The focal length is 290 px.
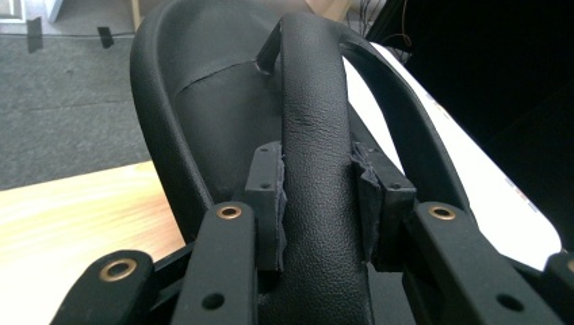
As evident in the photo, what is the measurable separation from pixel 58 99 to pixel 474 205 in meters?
1.311

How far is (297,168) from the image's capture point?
0.097 m

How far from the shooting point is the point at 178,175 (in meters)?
0.104

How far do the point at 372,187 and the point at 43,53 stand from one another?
1.520m

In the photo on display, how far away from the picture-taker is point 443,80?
43.94 inches

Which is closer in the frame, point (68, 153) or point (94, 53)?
point (68, 153)

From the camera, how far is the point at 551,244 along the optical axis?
237 millimetres

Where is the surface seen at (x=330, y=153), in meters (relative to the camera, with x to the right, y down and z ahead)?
(0.015, -0.003, 0.099)

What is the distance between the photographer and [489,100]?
997mm

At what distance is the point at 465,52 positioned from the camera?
100.9cm

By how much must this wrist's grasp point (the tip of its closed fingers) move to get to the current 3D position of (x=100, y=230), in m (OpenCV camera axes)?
(-0.201, 0.063, 0.187)

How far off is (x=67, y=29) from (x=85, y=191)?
1.336 meters

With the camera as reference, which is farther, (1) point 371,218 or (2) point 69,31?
(2) point 69,31

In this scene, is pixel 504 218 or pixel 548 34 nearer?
pixel 504 218

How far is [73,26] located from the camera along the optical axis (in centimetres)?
127.4

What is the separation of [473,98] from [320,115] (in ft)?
3.795

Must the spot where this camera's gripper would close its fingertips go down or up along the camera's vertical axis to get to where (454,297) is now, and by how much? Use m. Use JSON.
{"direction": "down", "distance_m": 0.017}

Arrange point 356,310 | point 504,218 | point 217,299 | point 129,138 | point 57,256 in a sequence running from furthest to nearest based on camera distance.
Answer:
1. point 129,138
2. point 57,256
3. point 504,218
4. point 356,310
5. point 217,299

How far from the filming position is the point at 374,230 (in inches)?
3.21

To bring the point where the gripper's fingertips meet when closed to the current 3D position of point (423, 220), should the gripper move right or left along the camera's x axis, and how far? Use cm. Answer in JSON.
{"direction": "right", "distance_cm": 2.3}

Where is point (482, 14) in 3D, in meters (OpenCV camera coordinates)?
(0.620, -0.471, 0.922)

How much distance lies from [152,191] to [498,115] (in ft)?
3.625

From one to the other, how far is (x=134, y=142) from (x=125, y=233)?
33.50 inches

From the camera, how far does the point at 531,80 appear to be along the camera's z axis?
875 millimetres

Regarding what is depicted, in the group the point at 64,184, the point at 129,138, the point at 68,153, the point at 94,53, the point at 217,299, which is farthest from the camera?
the point at 94,53

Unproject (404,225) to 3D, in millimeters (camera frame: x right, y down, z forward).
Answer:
(31, 16, 77)

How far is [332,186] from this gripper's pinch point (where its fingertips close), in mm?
20
